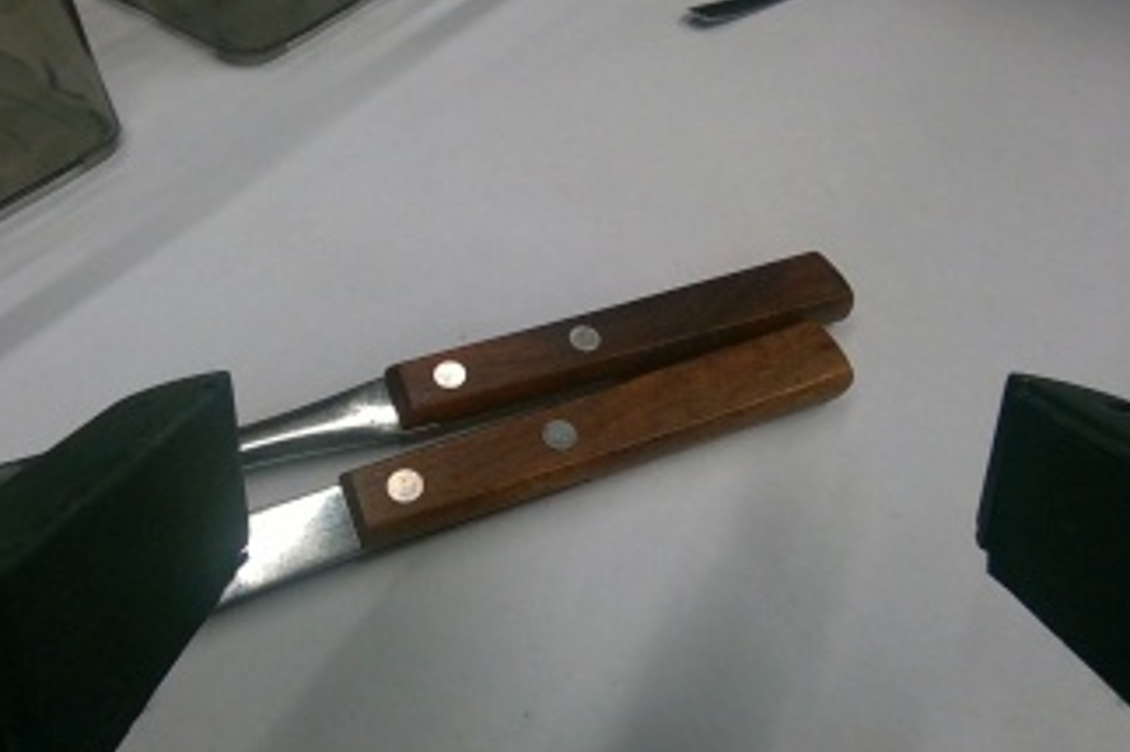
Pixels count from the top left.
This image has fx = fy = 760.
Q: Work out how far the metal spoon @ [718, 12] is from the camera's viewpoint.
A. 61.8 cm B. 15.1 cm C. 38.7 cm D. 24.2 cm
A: D.
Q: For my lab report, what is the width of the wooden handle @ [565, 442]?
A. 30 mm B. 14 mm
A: B.
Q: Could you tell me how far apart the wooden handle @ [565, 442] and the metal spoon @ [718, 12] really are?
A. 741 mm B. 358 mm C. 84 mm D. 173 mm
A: D.
